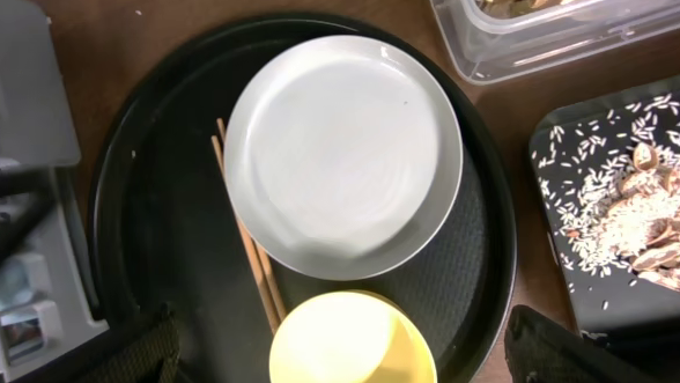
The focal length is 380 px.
The distance between the lens and the surface at (445, 82) is 272mm.
When the surface at (597, 362) and the surface at (353, 347) are compared by distance to the camera, the closer is the surface at (597, 362).
The estimated depth of the surface at (103, 124) from the camera is 356mm.
In camera coordinates, the surface at (397, 213) has a depth of 297mm.
The z-distance from the camera to the surface at (324, 372) is 306mm.
The actual distance between the surface at (353, 347) and the surface at (397, 213) is close to 115mm.
Judging by eye, the surface at (315, 251) is 311mm from the camera.
